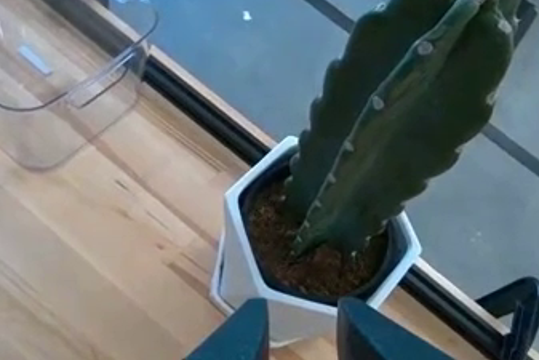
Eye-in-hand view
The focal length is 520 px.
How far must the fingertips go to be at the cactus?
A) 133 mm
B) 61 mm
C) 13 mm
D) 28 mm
A

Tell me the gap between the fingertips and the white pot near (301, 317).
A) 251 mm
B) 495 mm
A

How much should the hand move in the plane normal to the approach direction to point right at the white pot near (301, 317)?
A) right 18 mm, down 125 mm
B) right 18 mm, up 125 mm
A

